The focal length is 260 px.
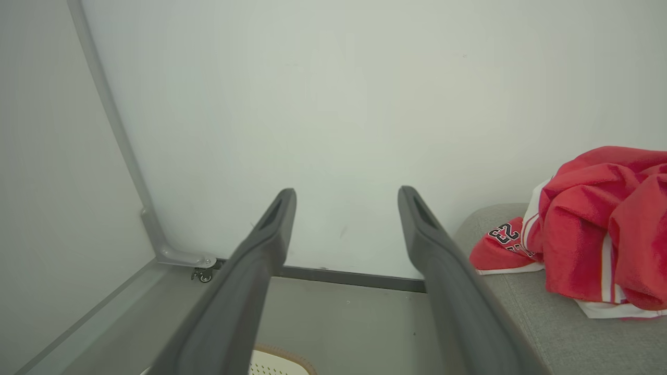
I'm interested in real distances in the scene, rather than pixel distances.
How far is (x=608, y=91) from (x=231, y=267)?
0.632 m

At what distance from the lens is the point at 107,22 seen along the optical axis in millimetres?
560

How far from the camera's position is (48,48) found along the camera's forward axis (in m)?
0.511

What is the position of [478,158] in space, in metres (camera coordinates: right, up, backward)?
(0.293, 0.053, -0.519)

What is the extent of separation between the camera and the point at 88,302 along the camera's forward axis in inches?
24.34

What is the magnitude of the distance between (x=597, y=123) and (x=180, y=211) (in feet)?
3.309

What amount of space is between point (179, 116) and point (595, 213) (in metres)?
0.786

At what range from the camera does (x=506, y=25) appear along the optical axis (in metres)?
0.415

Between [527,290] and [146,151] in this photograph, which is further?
[146,151]

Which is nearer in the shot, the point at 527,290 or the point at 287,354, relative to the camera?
the point at 527,290

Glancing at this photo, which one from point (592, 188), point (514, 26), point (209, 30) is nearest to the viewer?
point (592, 188)

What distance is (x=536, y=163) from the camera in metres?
0.496

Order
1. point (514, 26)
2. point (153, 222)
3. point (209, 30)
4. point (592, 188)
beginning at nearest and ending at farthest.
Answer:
point (592, 188) → point (514, 26) → point (209, 30) → point (153, 222)

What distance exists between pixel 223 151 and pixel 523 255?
0.641 meters

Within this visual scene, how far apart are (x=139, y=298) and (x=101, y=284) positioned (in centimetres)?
13.3

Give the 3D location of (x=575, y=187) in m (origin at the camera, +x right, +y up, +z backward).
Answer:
(0.280, -0.003, -0.290)

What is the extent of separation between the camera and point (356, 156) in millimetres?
578

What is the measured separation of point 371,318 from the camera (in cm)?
64.9

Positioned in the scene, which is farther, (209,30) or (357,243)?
(357,243)

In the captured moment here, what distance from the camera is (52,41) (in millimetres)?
516

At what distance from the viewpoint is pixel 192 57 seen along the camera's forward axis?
56.0cm

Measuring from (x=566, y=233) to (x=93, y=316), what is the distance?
3.214ft

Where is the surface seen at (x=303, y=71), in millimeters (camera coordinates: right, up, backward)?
(-62, 231, -524)
